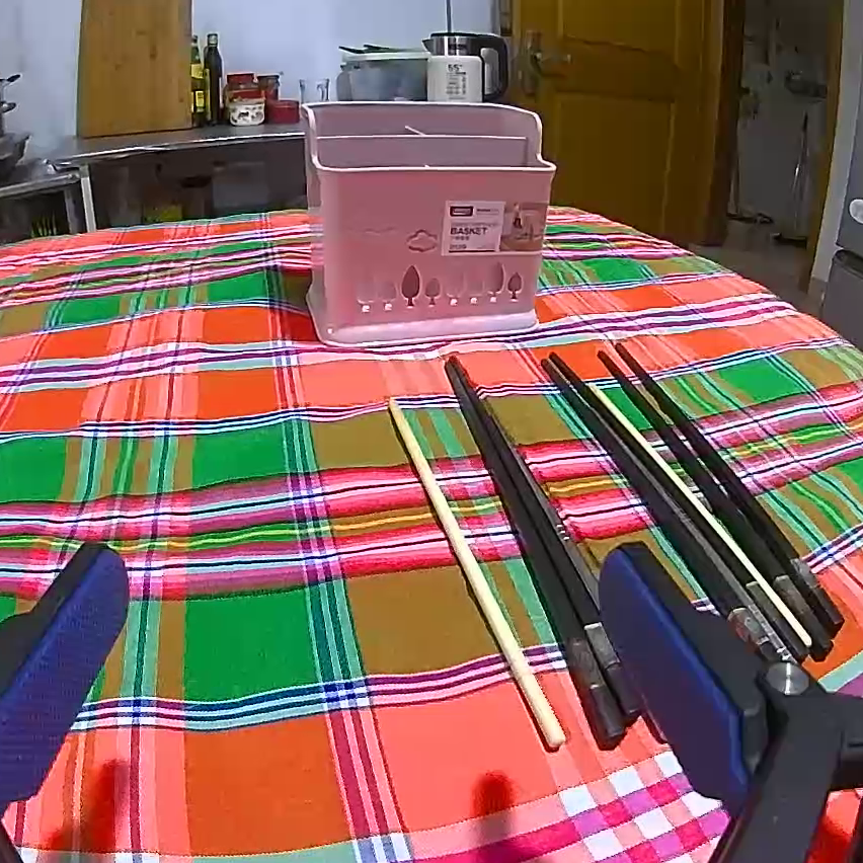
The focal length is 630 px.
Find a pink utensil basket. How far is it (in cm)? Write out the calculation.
Position in the image: (424, 229)
Endpoints: (311, 224), (546, 219)
Size in the image = √((546 - 311)² + (224 - 219)²) = 235 px
True size ≈ 14.5 cm
Distance from the camera = focal length × true size / size in the image = 630 × 14.5 / 235 = 38.9 cm
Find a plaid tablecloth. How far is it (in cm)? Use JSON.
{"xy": [169, 476], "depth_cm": 26.5}
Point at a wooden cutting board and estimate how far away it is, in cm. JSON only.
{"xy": [134, 56], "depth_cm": 146.0}
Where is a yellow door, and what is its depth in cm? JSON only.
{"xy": [606, 1], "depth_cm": 151.3}
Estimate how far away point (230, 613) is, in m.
0.198
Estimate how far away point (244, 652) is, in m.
0.184
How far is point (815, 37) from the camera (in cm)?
255.1
